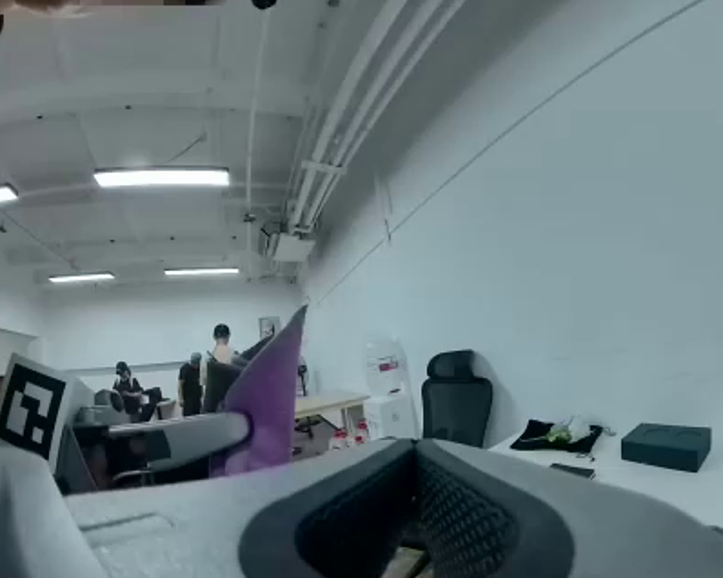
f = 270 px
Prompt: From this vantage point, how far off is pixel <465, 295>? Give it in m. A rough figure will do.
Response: 1.5 m

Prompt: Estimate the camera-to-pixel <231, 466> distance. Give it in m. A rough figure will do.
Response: 0.2 m

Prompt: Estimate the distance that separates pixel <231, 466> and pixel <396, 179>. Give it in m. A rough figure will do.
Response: 2.2 m

